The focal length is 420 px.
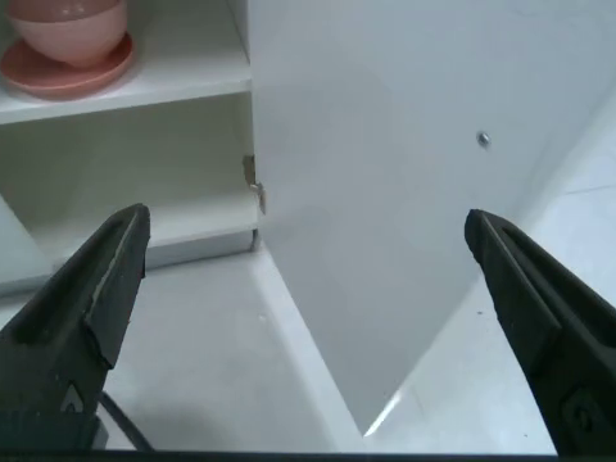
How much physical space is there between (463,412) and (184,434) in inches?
18.07

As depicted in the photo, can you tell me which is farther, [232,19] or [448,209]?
[232,19]

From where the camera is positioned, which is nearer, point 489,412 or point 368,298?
point 368,298

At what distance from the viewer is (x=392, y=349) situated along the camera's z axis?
438 millimetres

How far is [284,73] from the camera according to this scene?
1.517 ft

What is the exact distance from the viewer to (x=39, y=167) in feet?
2.617

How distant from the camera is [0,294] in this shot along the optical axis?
30.17 inches

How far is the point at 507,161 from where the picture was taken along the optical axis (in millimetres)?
234

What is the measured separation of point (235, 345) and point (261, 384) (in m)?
0.083

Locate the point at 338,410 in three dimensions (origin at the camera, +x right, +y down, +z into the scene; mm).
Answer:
(49, 296, 697)

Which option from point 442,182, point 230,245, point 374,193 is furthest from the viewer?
point 230,245

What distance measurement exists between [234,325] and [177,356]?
4.43 inches

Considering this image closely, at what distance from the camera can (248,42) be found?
1.741 feet

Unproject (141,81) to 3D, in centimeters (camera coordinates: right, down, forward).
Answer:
(-21.7, -19.5, 53.7)

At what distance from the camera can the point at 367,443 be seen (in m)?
0.670

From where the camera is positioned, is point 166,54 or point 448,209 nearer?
point 448,209

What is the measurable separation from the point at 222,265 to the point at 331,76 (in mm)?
557

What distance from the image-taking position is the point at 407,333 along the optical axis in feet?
1.299

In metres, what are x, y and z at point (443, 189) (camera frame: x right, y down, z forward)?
(0.090, -0.027, 0.287)

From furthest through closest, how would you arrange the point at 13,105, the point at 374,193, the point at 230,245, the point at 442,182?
the point at 230,245 → the point at 13,105 → the point at 374,193 → the point at 442,182

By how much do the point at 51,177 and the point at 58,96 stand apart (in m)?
0.353

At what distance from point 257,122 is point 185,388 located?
0.449 m

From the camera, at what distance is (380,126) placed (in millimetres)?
328
